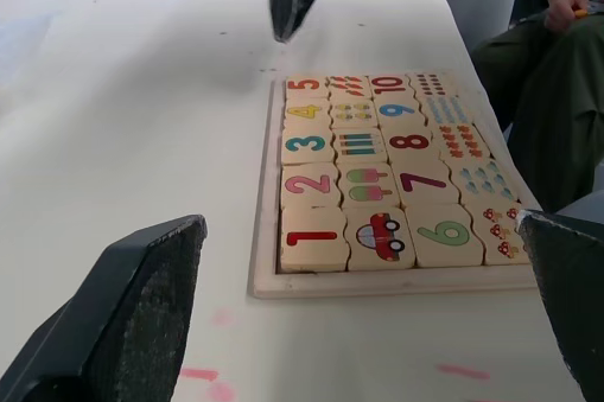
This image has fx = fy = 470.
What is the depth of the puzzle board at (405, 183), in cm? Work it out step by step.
Actual span ~ 13.0 cm
Opposite edges: (260, 187), (521, 180)
Apparent span = sqrt((521 - 260)**2 + (187 - 180)**2) = 261 px
Distance = focal length * actual span / apparent span = 470 * 13.0 / 261 = 23.4 cm
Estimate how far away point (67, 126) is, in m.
0.287
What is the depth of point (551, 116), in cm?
90.6
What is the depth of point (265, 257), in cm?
19.4
